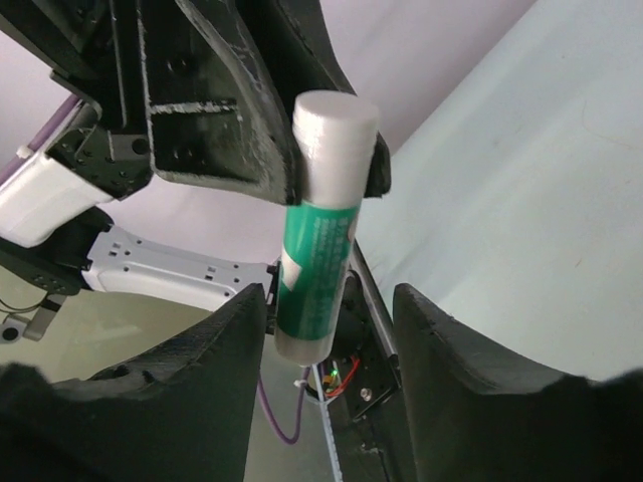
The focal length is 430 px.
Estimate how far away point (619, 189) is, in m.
0.390
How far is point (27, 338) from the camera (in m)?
0.774
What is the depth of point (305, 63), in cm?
12.2
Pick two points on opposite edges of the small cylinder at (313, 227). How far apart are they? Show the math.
Real span ~ 1.7 cm
Edges: (286, 225), (354, 231)
Span in pixels = sqrt((354 - 286)**2 + (231 - 225)**2) = 68 px
